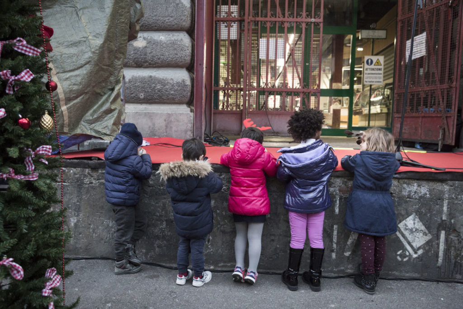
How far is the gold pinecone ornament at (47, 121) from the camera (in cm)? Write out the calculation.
Opposite edges: (46, 110), (46, 130)
True size ≈ 10.2 cm
Size in pixels = 130 − 110 = 20 px
Focal length ≈ 360 px
Depth = focal length × true size / size in pixels = 360 × 10.2 / 20 = 183.6 cm
